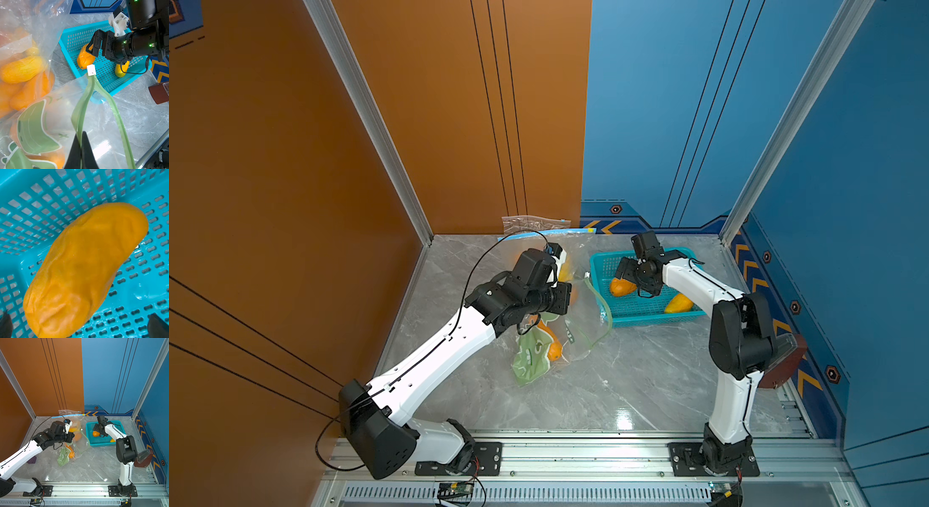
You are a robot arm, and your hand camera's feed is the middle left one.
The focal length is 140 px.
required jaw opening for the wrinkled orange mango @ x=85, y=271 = 6.7 centimetres
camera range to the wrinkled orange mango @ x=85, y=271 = 11.9 centimetres
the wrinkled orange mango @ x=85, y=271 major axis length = 14.3 centimetres
